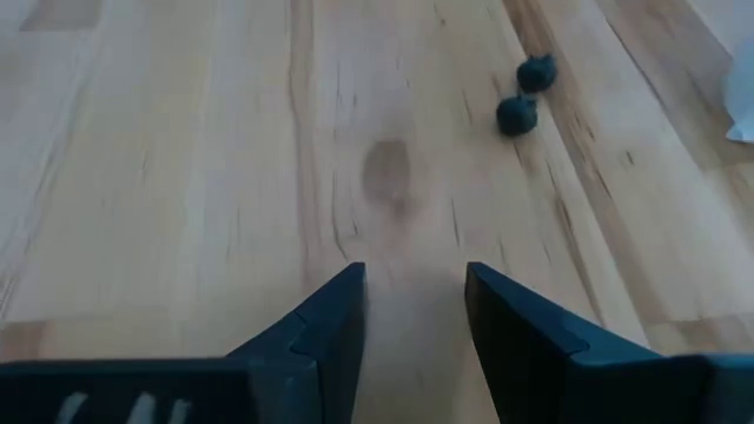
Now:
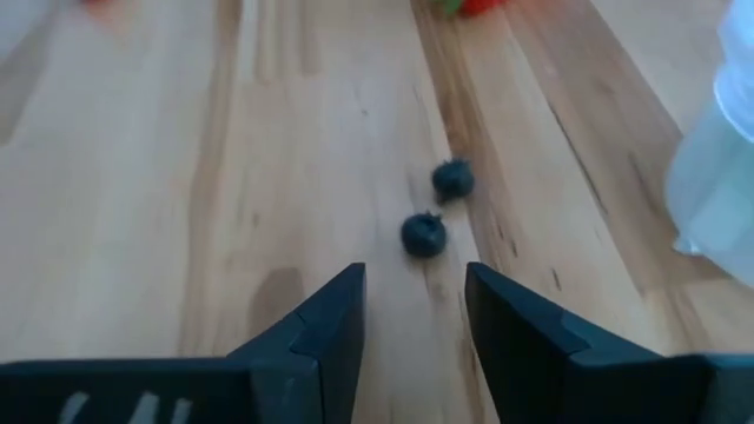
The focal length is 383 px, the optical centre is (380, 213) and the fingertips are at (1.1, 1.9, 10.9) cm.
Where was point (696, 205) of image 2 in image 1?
[745, 104]
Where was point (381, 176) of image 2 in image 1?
[466, 73]
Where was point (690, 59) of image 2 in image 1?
out of view
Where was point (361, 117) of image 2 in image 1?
[439, 26]
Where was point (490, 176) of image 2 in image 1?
[564, 77]
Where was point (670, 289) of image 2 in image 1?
[727, 168]
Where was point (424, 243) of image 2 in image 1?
[520, 117]
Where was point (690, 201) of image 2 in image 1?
[742, 101]
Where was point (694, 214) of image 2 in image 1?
[744, 112]
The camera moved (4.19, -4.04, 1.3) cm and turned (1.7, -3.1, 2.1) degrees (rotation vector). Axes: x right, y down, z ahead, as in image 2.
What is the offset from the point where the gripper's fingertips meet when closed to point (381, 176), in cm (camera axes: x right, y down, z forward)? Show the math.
In image 1: (466, 73)
Lens distortion: small
Without the rotation = (466, 73) rotated by (-1.7, 3.1, -2.1) degrees = (482, 81)
Disparity in x = 482 − 381 = 101 px
Pixels from centre = 482 − 380 = 102 px
Depth = (focal length × move right − pixels from centre × move ahead) ÷ disparity = (383 × 4.19 − 102 × 1.3) ÷ 101 = (1604.77 − 132.6) ÷ 101 = 1472.17 ÷ 101 = 14.6 cm
Right of the camera = (x − centre x) × depth ÷ focal length = (381 − 380) × 14.6 ÷ 383 = 0.0 cm
Down from the camera = (y − centre y) × depth ÷ focal length = (176 − 213) × 14.6 ÷ 383 = -1.4 cm
Offset = (right, down, depth) − fingertips = (0.0, -1.4, 14.6) − (1.1, 1.9, 10.9) = (-1.1, -3.3, 3.7) cm
Would the fingertips close on that exact spot? no
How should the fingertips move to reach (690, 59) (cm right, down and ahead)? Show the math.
In image 1: out of view, so can't triangulate
Estimated depth ≈ 16.6 cm
Right of the camera ≈ 13.6 cm
Down from the camera ≈ -6.8 cm
Offset = (right, down, depth) − fingertips = (13.6, -6.8, 16.6) − (1.1, 1.9, 10.9) = (12.5, -8.7, 5.7) cm
Would the fingertips close on that exact spot? no
